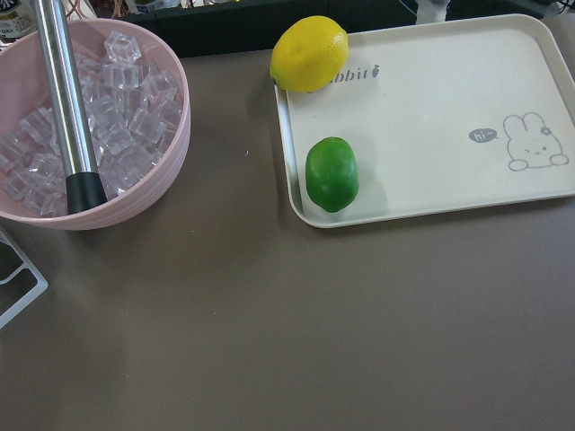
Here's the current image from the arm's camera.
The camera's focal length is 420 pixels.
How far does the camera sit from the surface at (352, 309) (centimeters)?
36.7 cm
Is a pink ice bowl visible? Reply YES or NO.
YES
